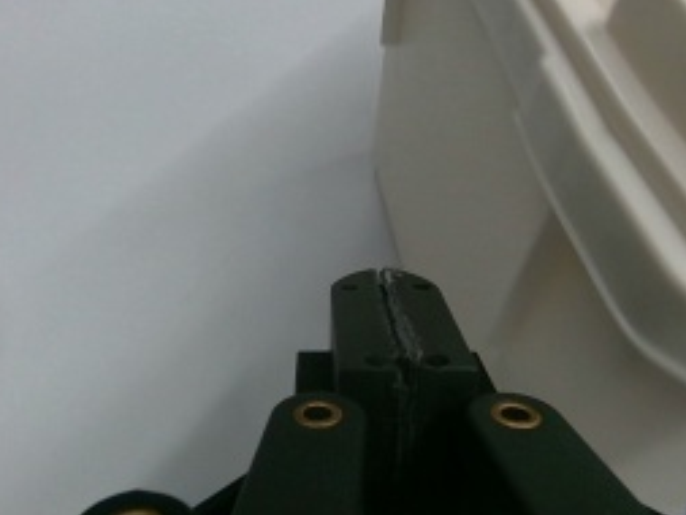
farther of pixel (456, 231) and pixel (383, 388): Pixel (456, 231).
farther of pixel (193, 459) and pixel (551, 60): Pixel (193, 459).
farther of pixel (215, 388) and pixel (231, 39): Pixel (231, 39).
distance camera to pixel (269, 337): 201 mm.
